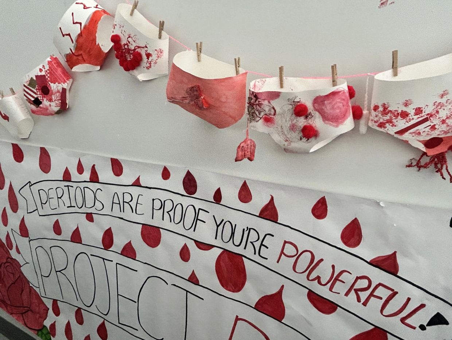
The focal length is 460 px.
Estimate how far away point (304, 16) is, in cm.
82.3
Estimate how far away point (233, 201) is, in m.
0.983
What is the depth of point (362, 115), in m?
0.800
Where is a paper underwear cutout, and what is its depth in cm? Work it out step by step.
Pixel: (300, 112)
Edges: (248, 107), (352, 117)
Size in the image = sqrt((352 - 248)^2 + (117 - 107)^2) = 104 px
Actual size ≈ 18.5 cm
Distance = focal length * actual size / size in the image = 460 * 18.5 / 104 = 81.8 cm
